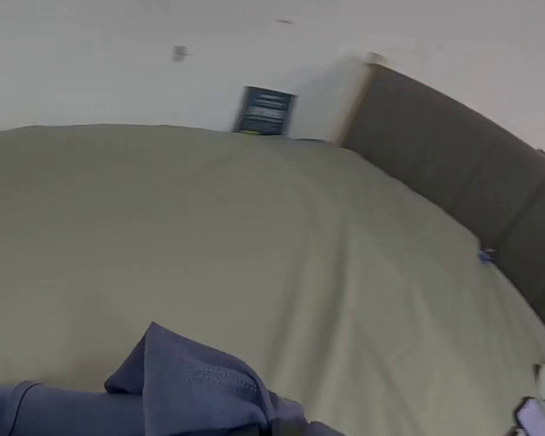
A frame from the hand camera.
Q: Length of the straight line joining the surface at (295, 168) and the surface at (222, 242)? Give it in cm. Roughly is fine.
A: That's roughly 37 centimetres.
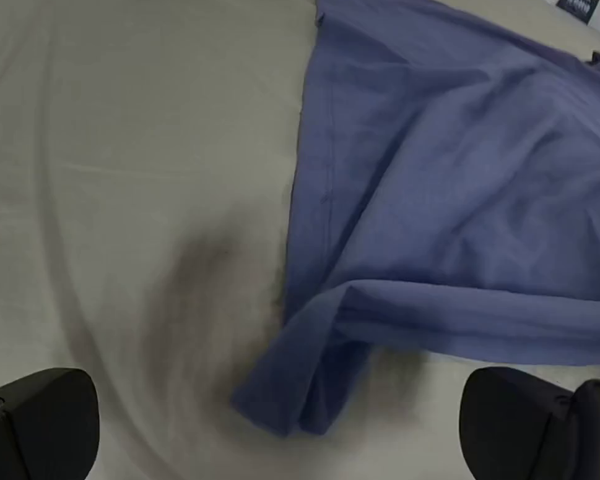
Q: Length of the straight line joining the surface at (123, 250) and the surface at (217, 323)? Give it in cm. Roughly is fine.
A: That's roughly 5 centimetres.
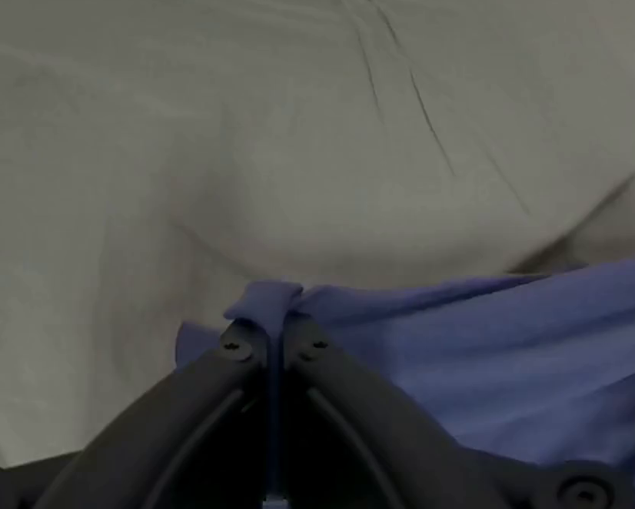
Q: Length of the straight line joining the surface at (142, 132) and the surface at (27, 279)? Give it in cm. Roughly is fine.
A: That's roughly 11 centimetres.
